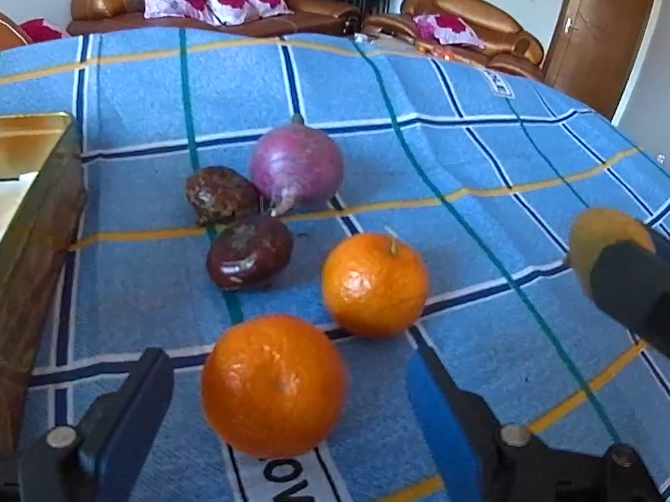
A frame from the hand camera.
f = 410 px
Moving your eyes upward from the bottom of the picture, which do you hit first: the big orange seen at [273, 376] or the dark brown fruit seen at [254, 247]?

The big orange

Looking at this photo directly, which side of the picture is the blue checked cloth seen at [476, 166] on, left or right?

Right

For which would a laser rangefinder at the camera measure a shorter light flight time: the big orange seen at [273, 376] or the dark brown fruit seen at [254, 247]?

The big orange

